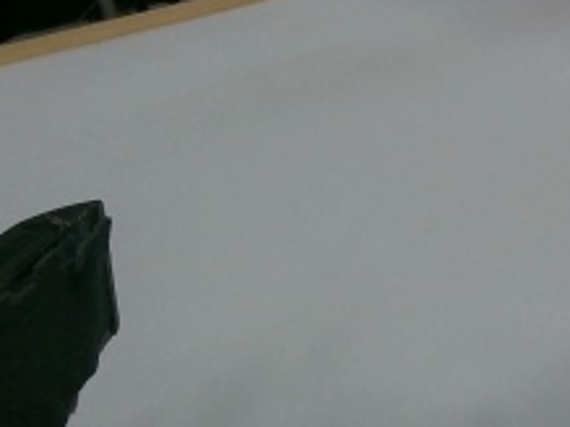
farther from camera (the spot at pixel [108, 373] vs the spot at pixel [61, 227]) = the spot at pixel [108, 373]
camera depth of the spot at pixel [232, 313] = 20.4 cm
the spot at pixel [219, 259] or the spot at pixel [321, 173] nearer camera = the spot at pixel [219, 259]
camera-to-spot at pixel [214, 360] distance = 19.0 cm
